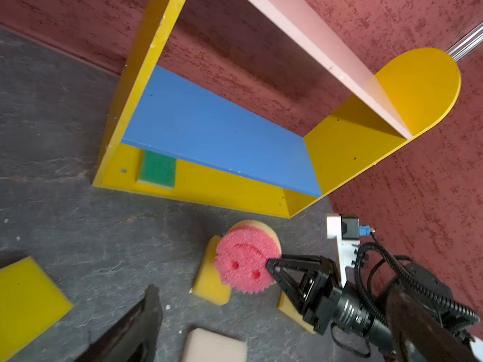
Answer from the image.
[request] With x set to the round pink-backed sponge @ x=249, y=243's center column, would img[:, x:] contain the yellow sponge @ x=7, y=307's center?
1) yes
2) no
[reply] 2)
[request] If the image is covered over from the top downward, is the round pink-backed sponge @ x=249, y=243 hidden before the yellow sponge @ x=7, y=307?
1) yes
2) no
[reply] 1)
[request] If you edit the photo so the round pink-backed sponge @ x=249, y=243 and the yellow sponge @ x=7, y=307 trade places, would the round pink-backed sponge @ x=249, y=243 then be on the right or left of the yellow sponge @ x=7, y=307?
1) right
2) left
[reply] 2)
